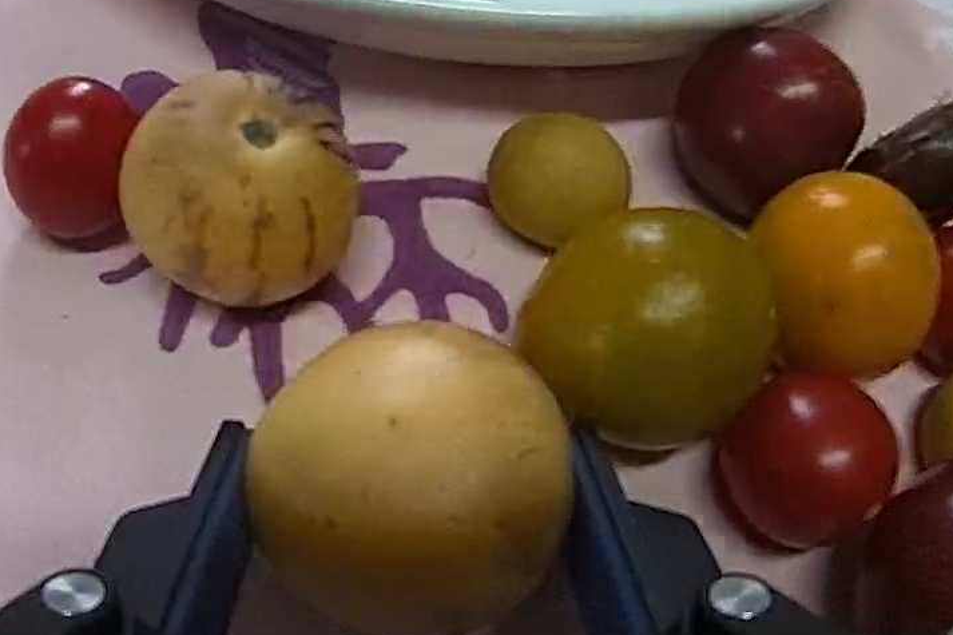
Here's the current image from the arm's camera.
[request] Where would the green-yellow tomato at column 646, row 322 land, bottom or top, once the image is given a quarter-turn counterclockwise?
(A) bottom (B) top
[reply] (B)
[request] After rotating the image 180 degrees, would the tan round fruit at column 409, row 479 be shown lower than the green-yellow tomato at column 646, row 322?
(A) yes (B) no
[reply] (B)
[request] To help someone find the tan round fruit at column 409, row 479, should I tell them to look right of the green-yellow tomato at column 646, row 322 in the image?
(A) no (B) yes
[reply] (A)
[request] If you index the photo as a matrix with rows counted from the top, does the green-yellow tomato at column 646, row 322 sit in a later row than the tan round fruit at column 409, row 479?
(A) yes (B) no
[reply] (B)
